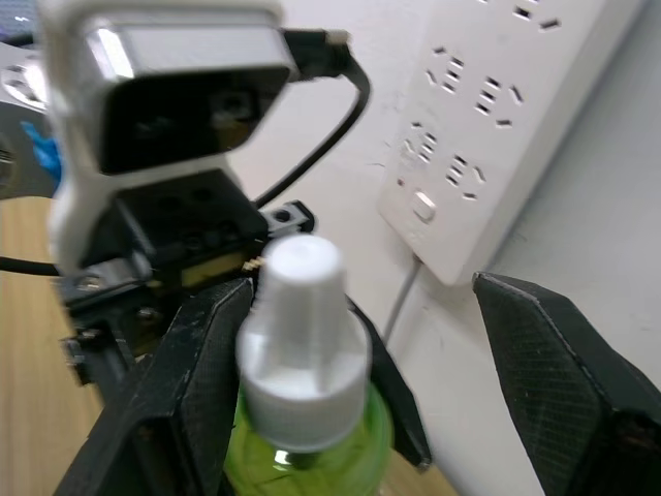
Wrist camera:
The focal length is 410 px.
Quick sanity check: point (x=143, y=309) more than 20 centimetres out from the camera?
No.
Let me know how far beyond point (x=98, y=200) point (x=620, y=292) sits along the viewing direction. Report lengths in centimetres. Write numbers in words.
Seven centimetres.
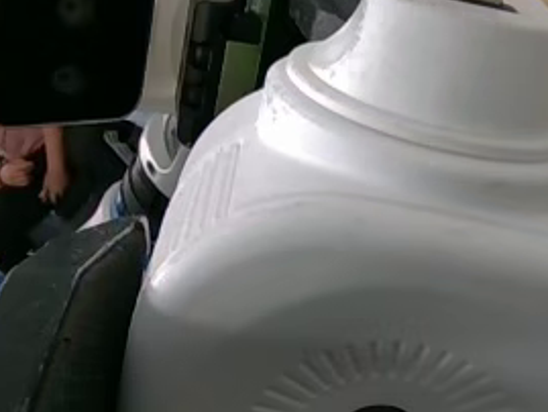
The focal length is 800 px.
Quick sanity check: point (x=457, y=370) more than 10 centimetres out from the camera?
No.
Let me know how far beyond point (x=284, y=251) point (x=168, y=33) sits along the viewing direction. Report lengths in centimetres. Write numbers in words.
Twelve centimetres.
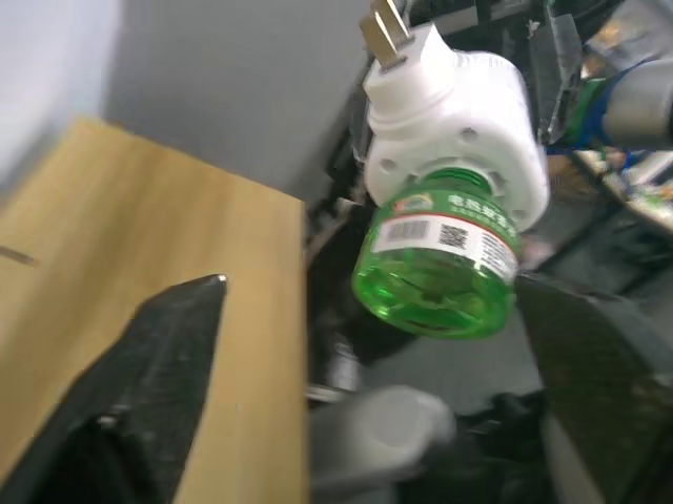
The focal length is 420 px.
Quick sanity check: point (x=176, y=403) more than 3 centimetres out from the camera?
Yes.
